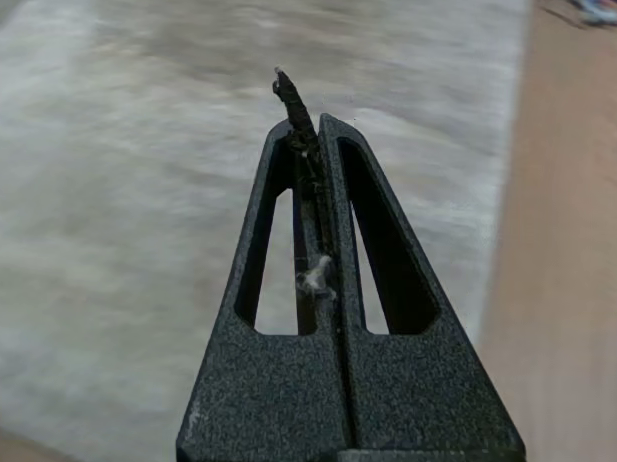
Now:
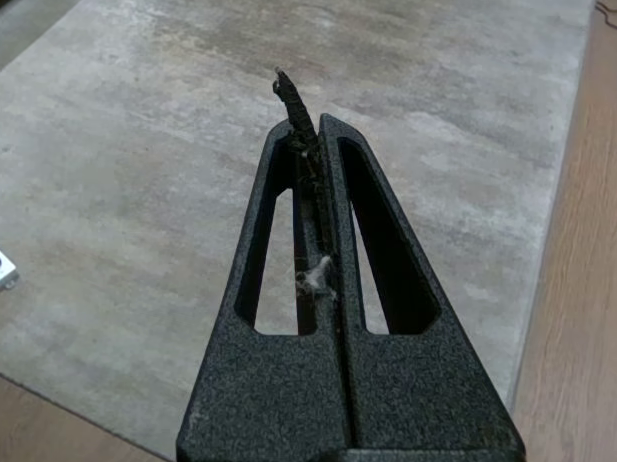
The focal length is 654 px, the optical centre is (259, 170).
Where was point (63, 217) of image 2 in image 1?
[7, 240]
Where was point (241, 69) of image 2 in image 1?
[185, 75]
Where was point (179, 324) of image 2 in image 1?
[134, 342]
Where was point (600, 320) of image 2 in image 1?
[553, 304]
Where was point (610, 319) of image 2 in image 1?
[563, 303]
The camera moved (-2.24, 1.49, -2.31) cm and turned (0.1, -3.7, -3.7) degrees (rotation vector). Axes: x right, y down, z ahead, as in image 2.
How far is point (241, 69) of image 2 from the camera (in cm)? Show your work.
Match in image 1: (185, 75)
Lens distortion: small
With the camera's turn undone = (185, 75) rotated by (-0.1, 3.7, 3.7) degrees = (234, 73)
Parallax in x = 234 - 241 = -7 px, too small to triangulate
Estimated depth ≈ 176.2 cm
